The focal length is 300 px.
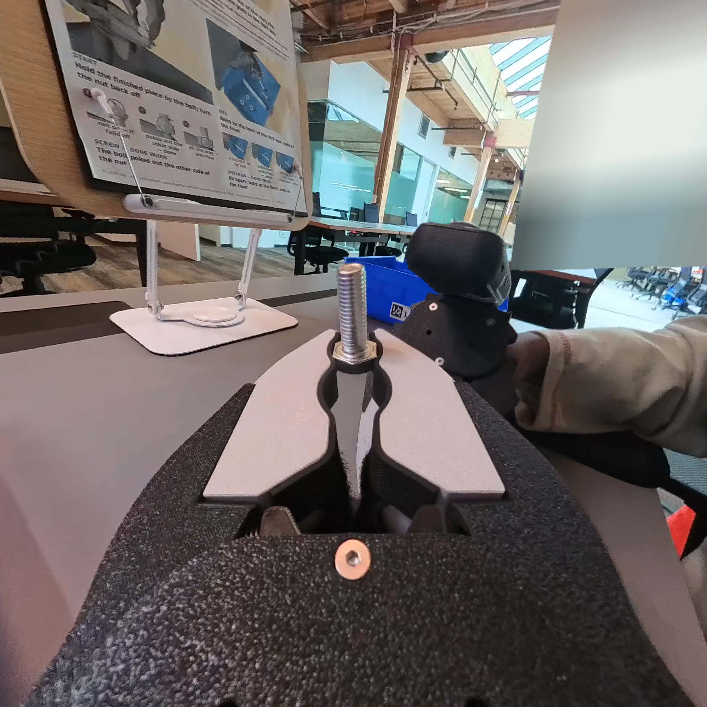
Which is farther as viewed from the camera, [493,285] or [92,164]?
[92,164]

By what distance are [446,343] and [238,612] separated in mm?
185

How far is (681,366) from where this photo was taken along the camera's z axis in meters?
0.243

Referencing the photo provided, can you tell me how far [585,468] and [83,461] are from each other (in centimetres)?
41.5

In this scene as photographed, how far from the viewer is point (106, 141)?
0.916 ft

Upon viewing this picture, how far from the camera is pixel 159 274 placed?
9.985 ft

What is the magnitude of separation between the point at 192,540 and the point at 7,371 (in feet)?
1.209

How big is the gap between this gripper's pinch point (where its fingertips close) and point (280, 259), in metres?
5.012

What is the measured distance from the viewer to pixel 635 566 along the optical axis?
7.80 inches

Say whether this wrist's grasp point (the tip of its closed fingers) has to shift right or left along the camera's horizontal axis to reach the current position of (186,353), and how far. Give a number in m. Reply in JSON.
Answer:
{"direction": "left", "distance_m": 0.200}

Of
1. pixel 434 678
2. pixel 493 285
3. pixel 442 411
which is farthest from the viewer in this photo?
pixel 493 285

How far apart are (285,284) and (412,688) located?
2.457ft

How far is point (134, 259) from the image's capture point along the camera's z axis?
134.90 inches

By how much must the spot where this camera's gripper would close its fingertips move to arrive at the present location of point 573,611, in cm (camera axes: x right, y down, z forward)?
(3.3, 4.7, -10.0)

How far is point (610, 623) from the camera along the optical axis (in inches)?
1.80

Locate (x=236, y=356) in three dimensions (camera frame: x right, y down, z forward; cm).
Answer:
(-14.7, 0.4, 37.2)

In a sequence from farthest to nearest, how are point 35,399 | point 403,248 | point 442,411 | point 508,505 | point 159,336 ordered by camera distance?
1. point 403,248
2. point 159,336
3. point 35,399
4. point 442,411
5. point 508,505

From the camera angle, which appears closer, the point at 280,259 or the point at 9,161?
the point at 9,161

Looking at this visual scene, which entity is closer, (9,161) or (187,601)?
(187,601)

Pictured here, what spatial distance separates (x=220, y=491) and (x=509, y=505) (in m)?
0.061

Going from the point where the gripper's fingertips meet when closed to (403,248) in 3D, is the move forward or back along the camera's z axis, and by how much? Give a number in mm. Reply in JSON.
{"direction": "forward", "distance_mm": 4170}

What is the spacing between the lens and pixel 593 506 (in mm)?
240

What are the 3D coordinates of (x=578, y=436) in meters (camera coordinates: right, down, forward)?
(0.213, 0.079, 0.281)

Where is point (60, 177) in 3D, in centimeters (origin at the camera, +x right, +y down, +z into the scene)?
(-25.7, -15.4, 25.9)

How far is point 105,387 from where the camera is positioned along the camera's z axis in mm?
281

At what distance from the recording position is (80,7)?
0.254 metres

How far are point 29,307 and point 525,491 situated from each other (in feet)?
1.953
